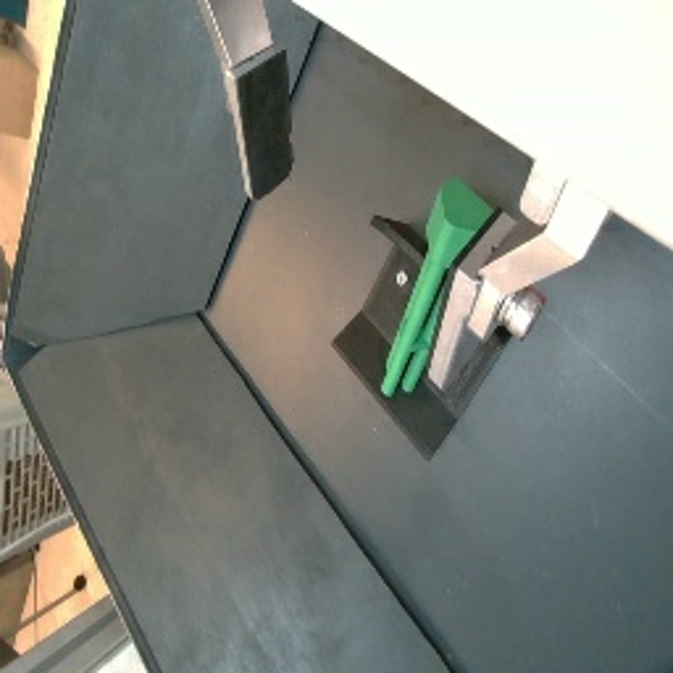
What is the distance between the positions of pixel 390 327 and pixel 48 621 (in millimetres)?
3074

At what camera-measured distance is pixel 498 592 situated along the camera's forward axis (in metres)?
0.366

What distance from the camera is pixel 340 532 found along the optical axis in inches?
16.92

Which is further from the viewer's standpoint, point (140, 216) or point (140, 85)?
point (140, 216)

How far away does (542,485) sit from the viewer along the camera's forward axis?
341 mm

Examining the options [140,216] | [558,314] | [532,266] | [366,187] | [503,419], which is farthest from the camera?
[140,216]

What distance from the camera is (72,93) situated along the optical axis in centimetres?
40.8

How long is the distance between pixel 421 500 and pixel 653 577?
0.588 feet

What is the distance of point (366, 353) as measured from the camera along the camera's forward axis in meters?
0.387

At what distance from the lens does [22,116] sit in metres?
2.044

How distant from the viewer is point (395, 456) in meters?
0.407

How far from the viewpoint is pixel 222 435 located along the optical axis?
0.469 metres

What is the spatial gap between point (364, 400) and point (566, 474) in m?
0.184

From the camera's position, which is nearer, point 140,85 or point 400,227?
point 400,227

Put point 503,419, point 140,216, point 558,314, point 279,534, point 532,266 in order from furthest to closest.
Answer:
1. point 140,216
2. point 279,534
3. point 503,419
4. point 558,314
5. point 532,266

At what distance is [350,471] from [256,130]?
339 mm

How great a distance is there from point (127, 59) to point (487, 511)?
47.1 centimetres

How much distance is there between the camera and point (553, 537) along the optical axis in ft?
1.114

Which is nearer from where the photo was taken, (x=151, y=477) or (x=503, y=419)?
(x=503, y=419)

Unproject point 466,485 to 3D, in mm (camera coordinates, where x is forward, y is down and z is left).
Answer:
(374, 102, -126)

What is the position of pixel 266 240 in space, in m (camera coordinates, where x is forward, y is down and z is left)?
(0.468, -0.082, 0.071)

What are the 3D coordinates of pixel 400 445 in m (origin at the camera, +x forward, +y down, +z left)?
(0.403, 0.081, -0.071)

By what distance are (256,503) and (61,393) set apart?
26.3cm
